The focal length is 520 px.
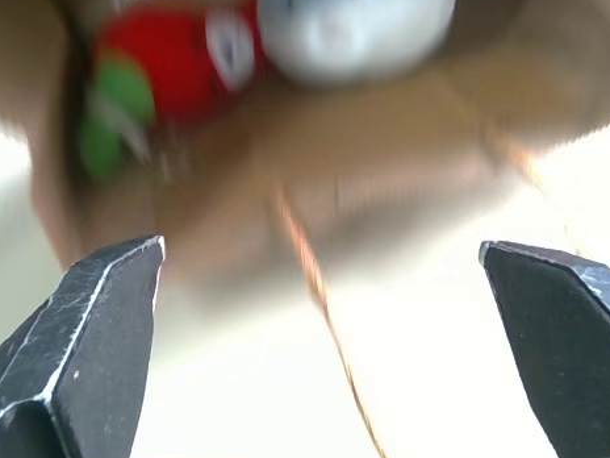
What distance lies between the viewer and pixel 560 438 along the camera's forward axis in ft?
0.271

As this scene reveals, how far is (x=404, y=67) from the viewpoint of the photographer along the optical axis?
183mm

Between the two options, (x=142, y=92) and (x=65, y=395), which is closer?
(x=65, y=395)

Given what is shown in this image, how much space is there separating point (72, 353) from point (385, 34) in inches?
5.82

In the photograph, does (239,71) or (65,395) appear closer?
(65,395)

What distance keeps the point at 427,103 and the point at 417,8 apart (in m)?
0.032

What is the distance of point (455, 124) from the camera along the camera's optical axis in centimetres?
16.8

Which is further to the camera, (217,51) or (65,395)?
(217,51)

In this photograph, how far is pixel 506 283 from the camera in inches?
3.87

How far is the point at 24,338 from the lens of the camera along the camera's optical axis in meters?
0.065

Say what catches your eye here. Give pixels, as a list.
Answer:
- red chilli toy (166, 58)

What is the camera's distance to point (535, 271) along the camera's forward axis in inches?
3.46

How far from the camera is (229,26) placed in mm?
196

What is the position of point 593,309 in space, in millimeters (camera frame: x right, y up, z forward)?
(39, -11, 73)

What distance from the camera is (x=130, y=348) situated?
0.081 metres

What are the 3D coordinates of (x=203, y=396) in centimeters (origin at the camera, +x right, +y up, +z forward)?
(-3.2, -5.3, 16.5)

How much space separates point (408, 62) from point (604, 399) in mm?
136

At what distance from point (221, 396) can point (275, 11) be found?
13.3 centimetres
